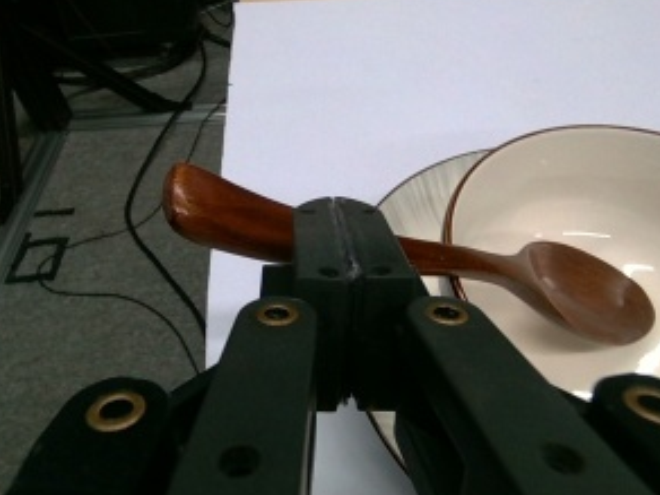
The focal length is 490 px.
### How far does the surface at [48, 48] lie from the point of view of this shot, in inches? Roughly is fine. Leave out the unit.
48

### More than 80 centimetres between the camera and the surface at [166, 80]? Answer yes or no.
yes

